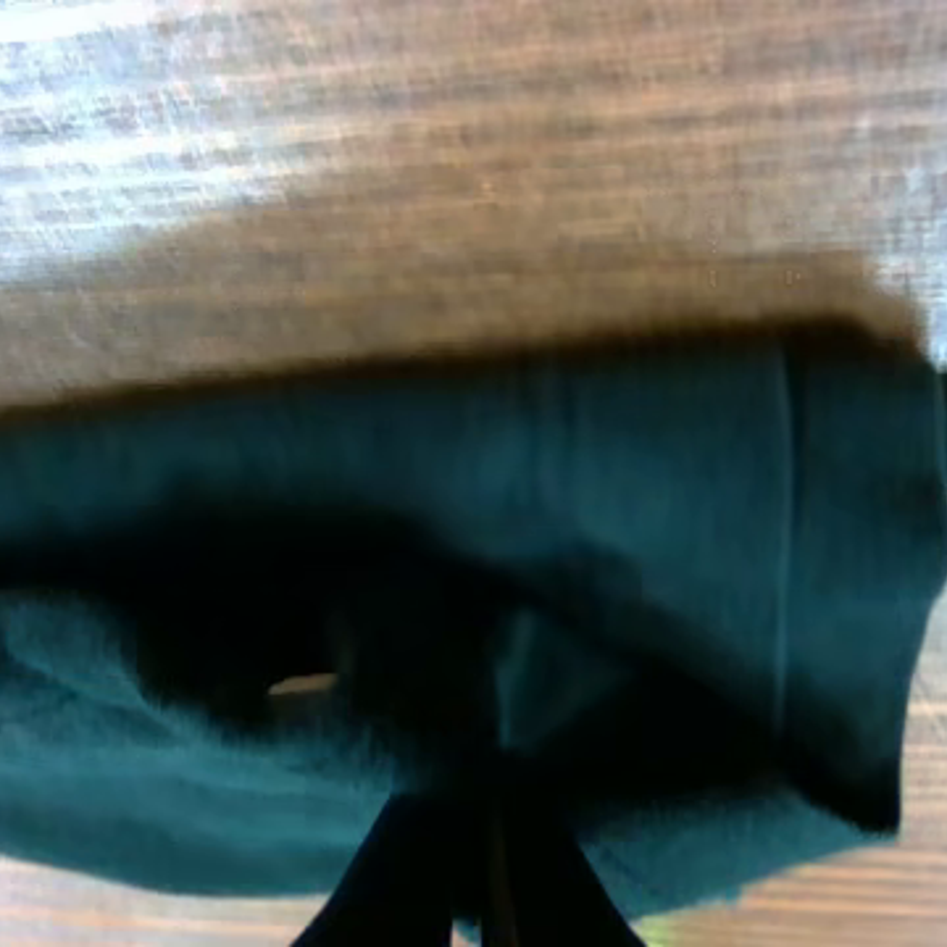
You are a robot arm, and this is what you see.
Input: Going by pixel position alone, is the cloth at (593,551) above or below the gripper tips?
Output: above
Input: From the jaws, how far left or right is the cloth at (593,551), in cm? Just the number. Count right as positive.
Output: 1.6
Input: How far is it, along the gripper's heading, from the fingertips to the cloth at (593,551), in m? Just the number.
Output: 0.019
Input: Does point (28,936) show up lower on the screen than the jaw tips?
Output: yes
